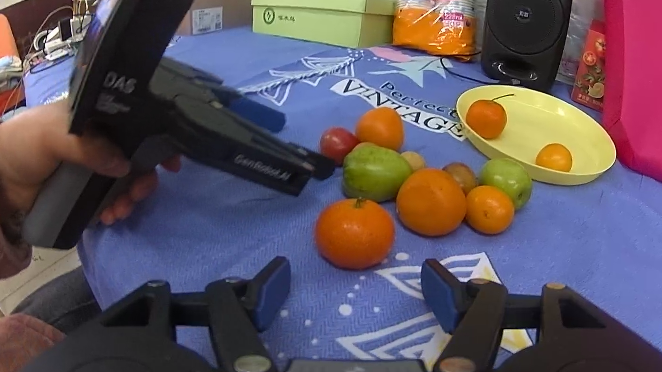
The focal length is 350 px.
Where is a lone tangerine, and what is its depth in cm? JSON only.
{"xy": [355, 232], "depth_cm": 16.9}
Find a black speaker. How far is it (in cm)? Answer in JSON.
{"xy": [526, 15], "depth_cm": 40.8}
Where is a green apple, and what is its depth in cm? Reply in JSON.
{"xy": [507, 179], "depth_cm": 22.5}
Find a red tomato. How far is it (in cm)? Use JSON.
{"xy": [337, 143], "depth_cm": 26.8}
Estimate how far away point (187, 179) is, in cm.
24.1
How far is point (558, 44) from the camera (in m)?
0.402
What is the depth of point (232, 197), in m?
0.230
